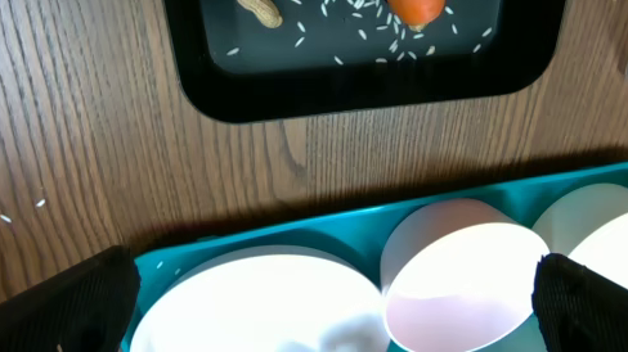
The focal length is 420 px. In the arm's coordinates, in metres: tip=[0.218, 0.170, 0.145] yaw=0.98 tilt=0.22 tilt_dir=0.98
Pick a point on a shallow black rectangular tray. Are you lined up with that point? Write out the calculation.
Shallow black rectangular tray: at (286, 81)
Spot straight below the gripper: (276, 64)
Error right in the image ~ 0.004 m
Error up in the image ~ -0.009 m
Image right, in the arm's axes = (cos(yaw), sin(yaw)) = (cos(0.98), sin(0.98)) = (0.557, 0.830)
Image up, in the arm's axes = (-sin(yaw), cos(yaw)) = (-0.830, 0.557)
Move = error right * image right + error up * image up = 0.004 * (0.557, 0.830) + (-0.009) * (-0.830, 0.557) = (0.010, -0.002) m
New position = tip + move = (0.218, 0.170) + (0.010, -0.002) = (0.228, 0.168) m
Length of the move = sqrt(0.010**2 + (-0.002)**2) = 0.010 m
Lined up (within 0.02 m)? 0.010 < 0.02, so yes
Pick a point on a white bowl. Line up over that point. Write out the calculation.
White bowl: at (614, 229)
Spot straight below the gripper: (276, 64)
Error right in the image ~ 0.213 m
Error up in the image ~ -0.113 m
Image right, in the arm's axes = (cos(yaw), sin(yaw)) = (cos(0.98), sin(0.98)) = (0.557, 0.830)
Image up, in the arm's axes = (-sin(yaw), cos(yaw)) = (-0.830, 0.557)
Move = error right * image right + error up * image up = 0.213 * (0.557, 0.830) + (-0.113) * (-0.830, 0.557) = (0.212, 0.114) m
New position = tip + move = (0.218, 0.170) + (0.212, 0.114) = (0.430, 0.284) m
Length of the move = sqrt(0.212**2 + 0.114**2) = 0.241 m
Lined up before moving (within 0.02 m)? 0.241 >= 0.02, so no
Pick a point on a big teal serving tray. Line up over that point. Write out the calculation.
Big teal serving tray: at (349, 234)
Spot straight below the gripper: (276, 64)
Error right in the image ~ 0.042 m
Error up in the image ~ -0.126 m
Image right, in the arm's axes = (cos(yaw), sin(yaw)) = (cos(0.98), sin(0.98)) = (0.557, 0.830)
Image up, in the arm's axes = (-sin(yaw), cos(yaw)) = (-0.830, 0.557)
Move = error right * image right + error up * image up = 0.042 * (0.557, 0.830) + (-0.126) * (-0.830, 0.557) = (0.128, -0.035) m
New position = tip + move = (0.218, 0.170) + (0.128, -0.035) = (0.346, 0.135) m
Length of the move = sqrt(0.128**2 + (-0.035)**2) = 0.133 m
Lined up before moving (within 0.02 m)? 0.133 >= 0.02, so no
